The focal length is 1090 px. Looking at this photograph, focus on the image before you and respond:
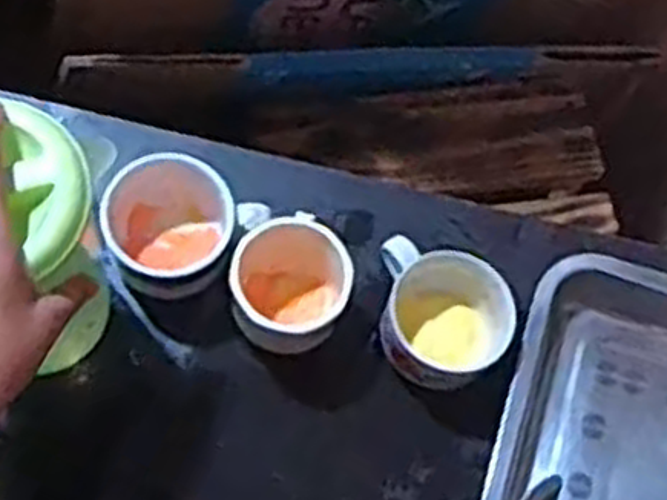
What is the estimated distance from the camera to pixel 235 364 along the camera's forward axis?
0.75 meters

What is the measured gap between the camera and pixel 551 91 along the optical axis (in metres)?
0.97

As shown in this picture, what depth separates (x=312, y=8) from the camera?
3.114 feet

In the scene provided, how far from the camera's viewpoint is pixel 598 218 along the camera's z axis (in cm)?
95.7

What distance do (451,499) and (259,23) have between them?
1.475 feet

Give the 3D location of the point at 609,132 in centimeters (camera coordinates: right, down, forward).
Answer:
(27.6, -11.7, 111.0)

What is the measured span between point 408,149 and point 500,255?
21.3 centimetres

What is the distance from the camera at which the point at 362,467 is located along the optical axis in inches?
29.00

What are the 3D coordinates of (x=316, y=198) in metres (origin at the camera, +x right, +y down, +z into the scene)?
(-0.013, -0.038, 0.805)

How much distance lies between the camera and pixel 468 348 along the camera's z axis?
0.74m

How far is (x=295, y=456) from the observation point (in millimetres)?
731

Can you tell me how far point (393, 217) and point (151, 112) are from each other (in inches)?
9.18

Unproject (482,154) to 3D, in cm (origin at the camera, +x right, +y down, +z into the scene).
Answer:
(13.4, -8.6, 99.3)

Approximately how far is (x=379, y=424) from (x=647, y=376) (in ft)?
0.64

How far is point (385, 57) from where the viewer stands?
3.012 ft

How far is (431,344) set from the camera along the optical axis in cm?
73.9

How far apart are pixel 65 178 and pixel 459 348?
305mm
